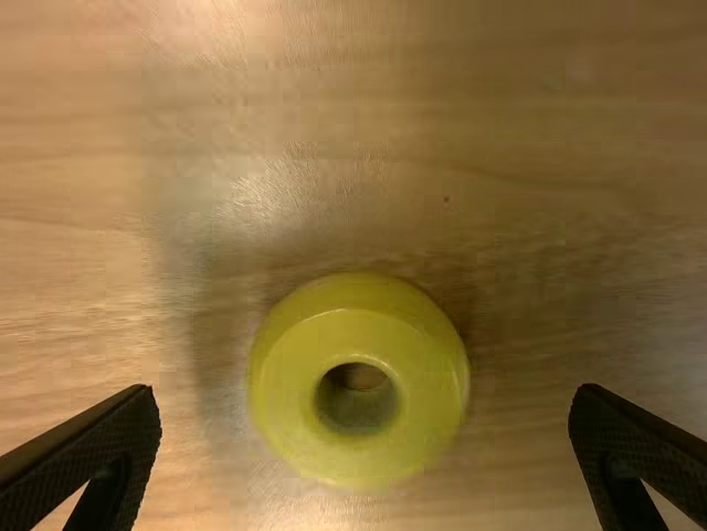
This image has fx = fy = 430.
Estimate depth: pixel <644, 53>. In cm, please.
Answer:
Close to 8.8 cm.
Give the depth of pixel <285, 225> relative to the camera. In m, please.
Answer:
0.100 m from the camera.
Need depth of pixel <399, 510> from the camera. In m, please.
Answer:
Roughly 0.121 m.
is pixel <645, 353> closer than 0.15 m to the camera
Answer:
yes
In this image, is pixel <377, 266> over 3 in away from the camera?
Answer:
yes
